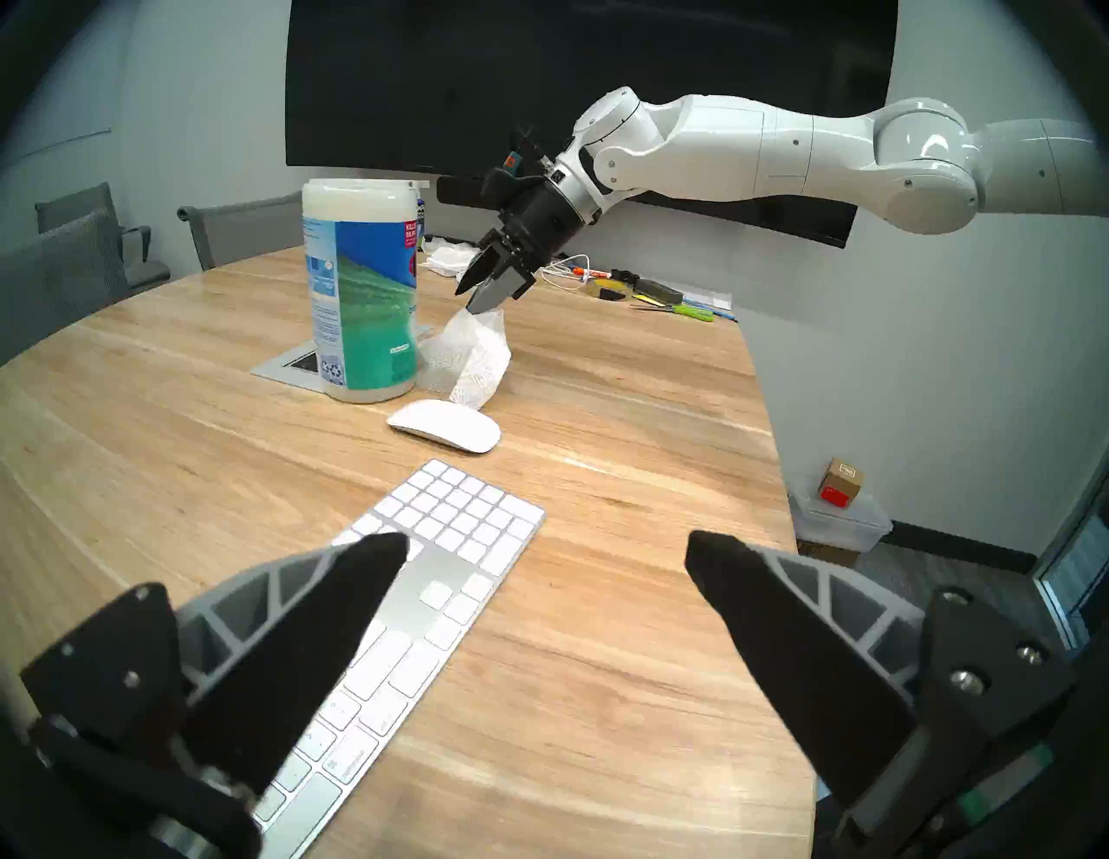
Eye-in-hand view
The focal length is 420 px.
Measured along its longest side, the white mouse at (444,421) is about 106 mm.
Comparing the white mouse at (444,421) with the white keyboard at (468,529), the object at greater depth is the white mouse.
